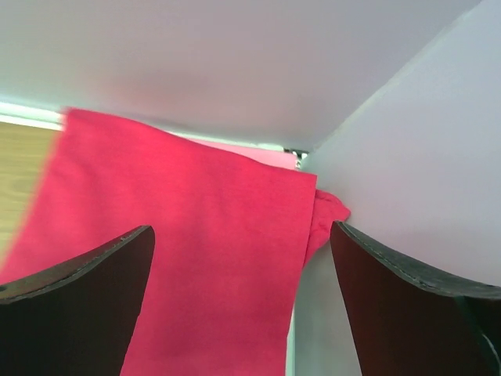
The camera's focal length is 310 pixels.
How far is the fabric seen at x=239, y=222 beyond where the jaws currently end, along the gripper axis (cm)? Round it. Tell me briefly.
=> 7 centimetres along the approach axis.
